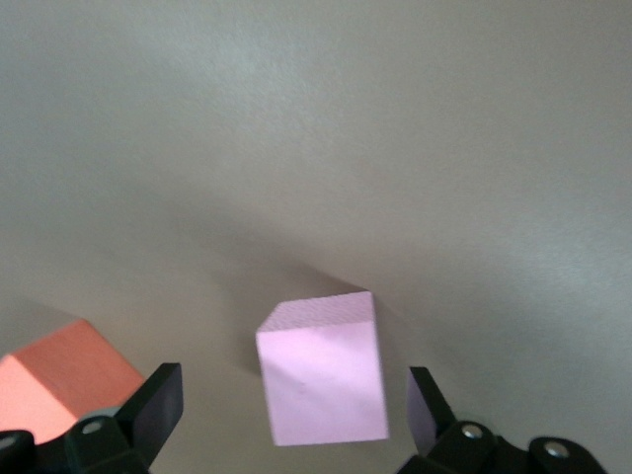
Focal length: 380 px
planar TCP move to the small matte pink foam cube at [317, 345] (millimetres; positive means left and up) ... -9, 8
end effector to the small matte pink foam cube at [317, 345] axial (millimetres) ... 27
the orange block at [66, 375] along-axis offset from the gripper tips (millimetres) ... 63
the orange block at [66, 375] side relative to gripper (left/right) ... left
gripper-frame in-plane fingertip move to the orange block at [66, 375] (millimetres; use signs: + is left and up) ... 143, -25
